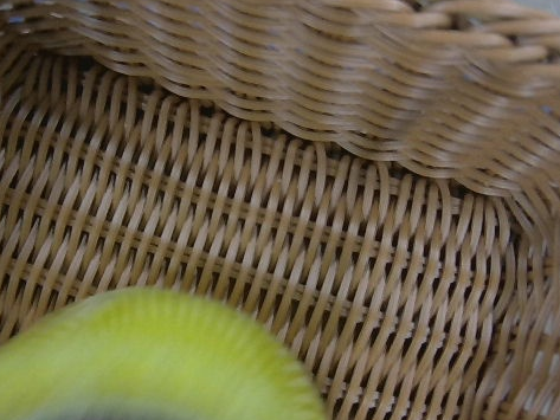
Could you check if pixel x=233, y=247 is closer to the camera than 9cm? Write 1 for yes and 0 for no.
0
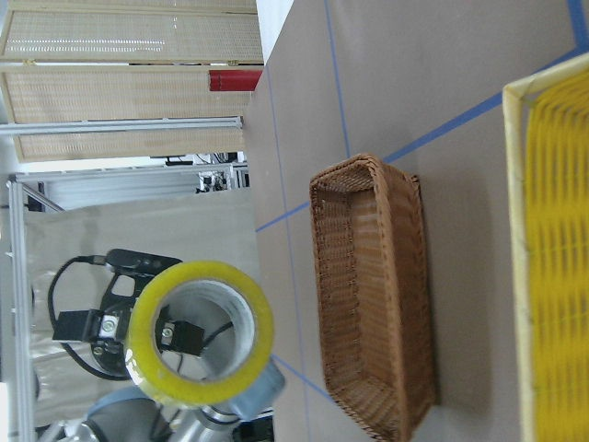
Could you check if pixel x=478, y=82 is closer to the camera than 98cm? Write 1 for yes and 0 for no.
1
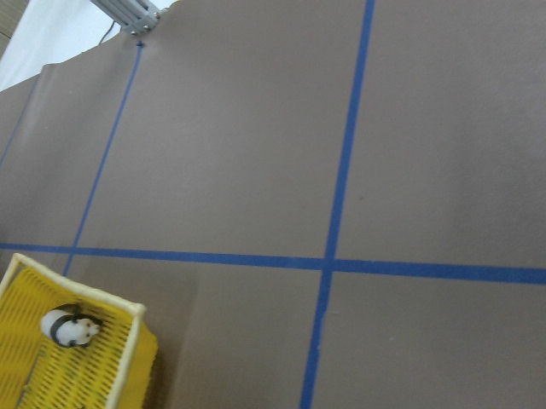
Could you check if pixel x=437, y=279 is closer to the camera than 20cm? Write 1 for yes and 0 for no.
0
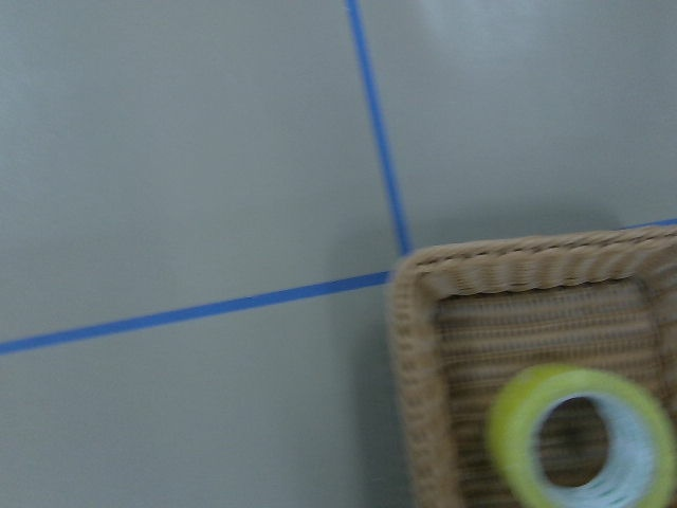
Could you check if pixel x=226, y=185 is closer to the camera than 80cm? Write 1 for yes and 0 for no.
1
